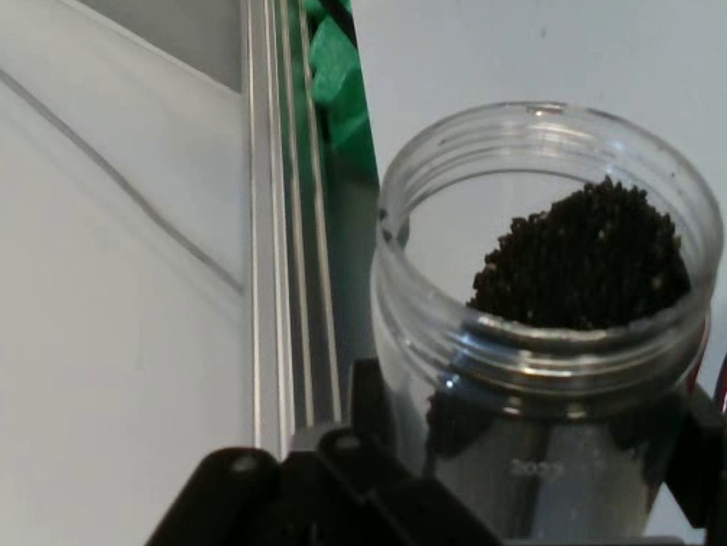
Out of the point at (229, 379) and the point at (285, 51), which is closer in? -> the point at (229, 379)
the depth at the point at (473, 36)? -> approximately 62.1 centimeters
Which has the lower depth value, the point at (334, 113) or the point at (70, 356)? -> the point at (70, 356)
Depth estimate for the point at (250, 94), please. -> approximately 88.6 centimeters
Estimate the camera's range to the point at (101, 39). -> approximately 82.3 centimeters
